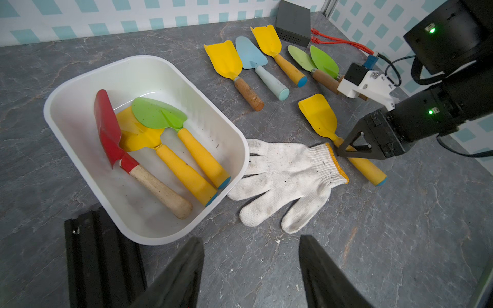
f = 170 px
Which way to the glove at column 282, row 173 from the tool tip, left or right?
Right, no doubt.
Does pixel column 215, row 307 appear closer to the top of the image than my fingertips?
No.
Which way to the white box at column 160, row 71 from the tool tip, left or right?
Left, no doubt.
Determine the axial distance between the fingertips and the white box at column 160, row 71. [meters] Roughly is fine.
I'd say 0.25 meters.
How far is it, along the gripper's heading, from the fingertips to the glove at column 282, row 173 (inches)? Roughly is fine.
Approximately 7 inches.
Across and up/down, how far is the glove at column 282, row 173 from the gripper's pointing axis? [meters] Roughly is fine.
Move 0.06 meters right and 0.08 meters down.
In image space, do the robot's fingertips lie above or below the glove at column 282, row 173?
In the image, the robot's fingertips are below the glove at column 282, row 173.
